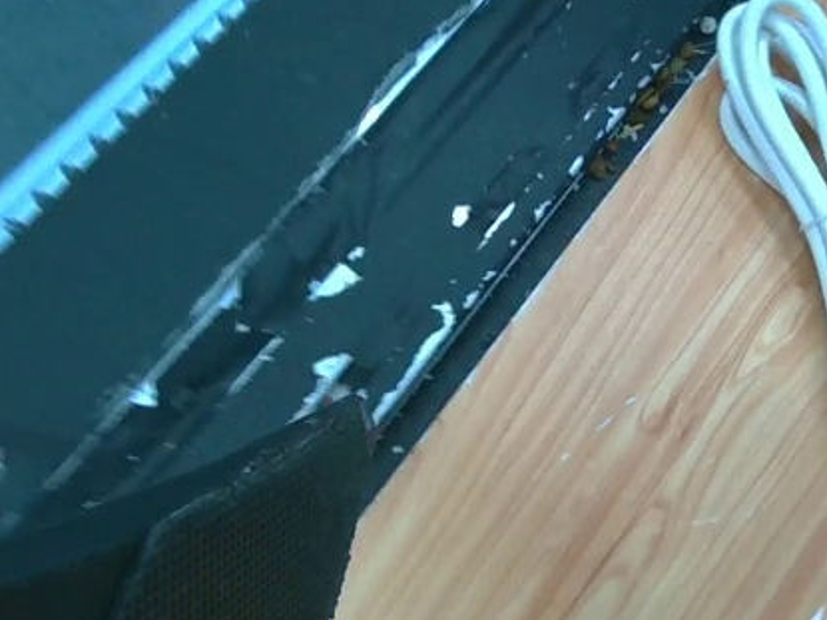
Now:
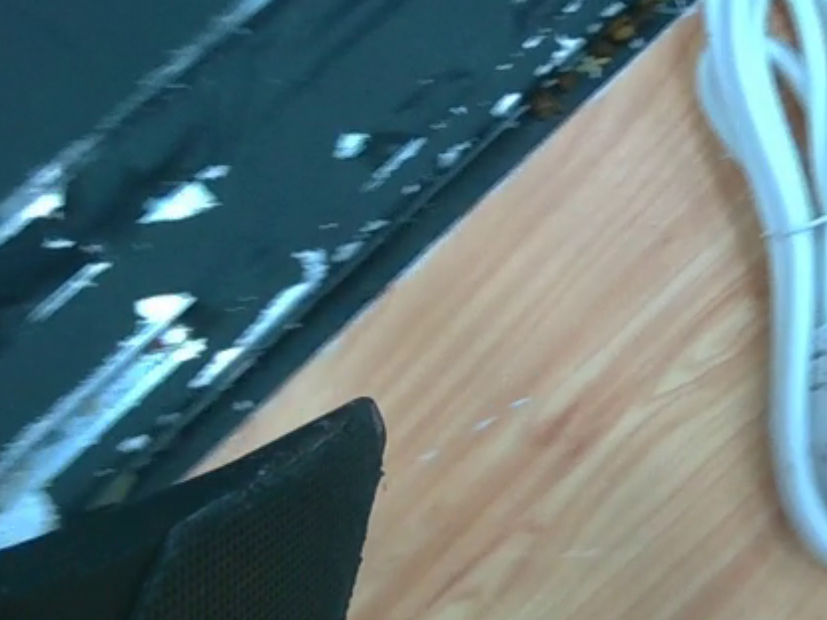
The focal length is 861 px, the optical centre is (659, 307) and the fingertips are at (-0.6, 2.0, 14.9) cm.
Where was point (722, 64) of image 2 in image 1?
[741, 102]
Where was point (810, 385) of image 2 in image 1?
out of view
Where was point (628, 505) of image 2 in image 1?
[736, 473]
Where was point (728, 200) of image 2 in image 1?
[764, 212]
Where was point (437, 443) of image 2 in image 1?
[569, 445]
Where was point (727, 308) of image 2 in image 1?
[782, 297]
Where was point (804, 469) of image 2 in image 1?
out of view
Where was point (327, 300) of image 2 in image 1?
[457, 344]
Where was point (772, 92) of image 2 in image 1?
[786, 116]
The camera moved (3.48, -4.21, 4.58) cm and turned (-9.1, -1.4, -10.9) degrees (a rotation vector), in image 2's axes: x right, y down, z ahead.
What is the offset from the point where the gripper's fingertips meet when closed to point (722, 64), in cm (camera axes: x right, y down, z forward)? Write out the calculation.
In image 1: (741, 102)
Lens distortion: small
With the camera's turn undone = (741, 102) rotated by (9.1, 1.4, 10.9) degrees = (820, -27)
Parallax in x = 820 - 722 = 98 px
Pixels from centre = 820 - 659 = 161 px
Depth = (focal length · move right - pixels from centre · move ahead) / parallax = (861 · 3.48 - 161 · 4.58) / 98 = (2996.28 - 737.38) / 98 = 2258.9 / 98 = 23.1 cm
Right of the camera = (x - centre x) · depth / focal length = (722 - 659) · 23.1 / 861 = 1.7 cm
Down from the camera = (y - centre y) · depth / focal length = (64 - 307) · 23.1 / 861 = -6.5 cm
Offset = (right, down, depth) - fingertips = (1.7, -6.5, 23.1) - (-0.6, 2.0, 14.9) = (2.3, -8.5, 8.2) cm
Is that point where the fingertips would close? no
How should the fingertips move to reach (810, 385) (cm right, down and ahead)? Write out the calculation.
In image 1: out of view, so can't triangulate
Depth by eye ≈ 23.3 cm
Right of the camera = (x - centre x) · depth / focal length = (810 - 659) · 23.3 / 861 = 4.1 cm
Down from the camera = (y - centre y) · depth / focal length = (385 - 307) · 23.3 / 861 = 2.1 cm
Offset = (right, down, depth) - fingertips = (4.1, 2.1, 23.3) - (-0.6, 2.0, 14.9) = (4.7, 0.1, 8.4) cm
Is that point where the fingertips would close? no
